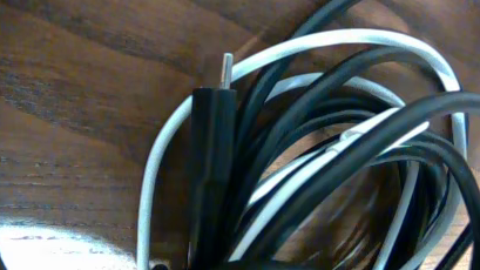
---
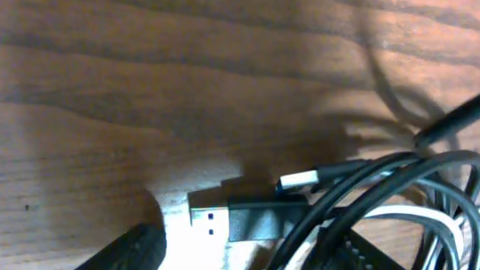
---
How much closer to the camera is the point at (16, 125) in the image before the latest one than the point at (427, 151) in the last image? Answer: 1.8 in
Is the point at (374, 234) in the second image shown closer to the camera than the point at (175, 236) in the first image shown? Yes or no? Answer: No
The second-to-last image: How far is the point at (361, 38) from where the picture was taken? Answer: Approx. 3.9 in
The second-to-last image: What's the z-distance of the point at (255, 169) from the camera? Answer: Approx. 3.6 in
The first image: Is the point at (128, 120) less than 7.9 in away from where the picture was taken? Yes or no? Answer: Yes
